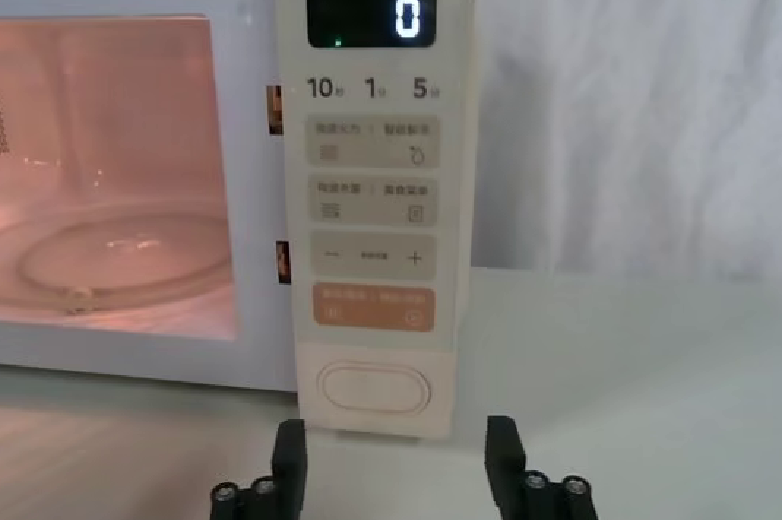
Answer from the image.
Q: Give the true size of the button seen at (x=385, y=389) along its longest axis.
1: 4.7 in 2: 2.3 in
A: 2
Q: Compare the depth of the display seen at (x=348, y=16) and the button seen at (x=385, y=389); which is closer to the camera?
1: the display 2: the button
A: 1
